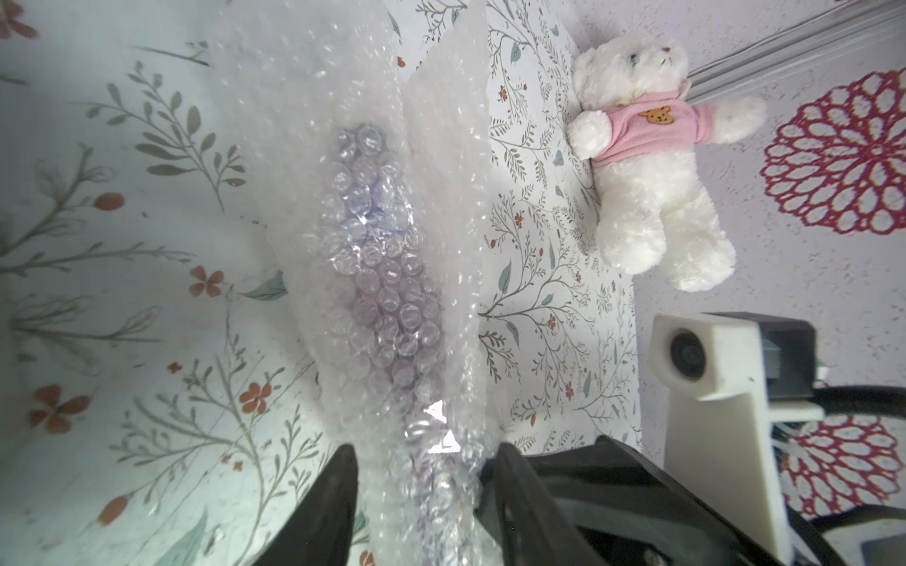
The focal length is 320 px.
From the gripper's perspective, how far above or below its aim is the wine bottle near (388, 275)? Give it in cm. Positive means up.
+3.5
Quick check: fingertips to the wine bottle near (388, 275), along the approach axis, how far? Give it in cm.
4.6
Relative to my fingertips, how far to the side is the wine bottle near (388, 275)? Give it in cm. Count right as positive.
-1.6
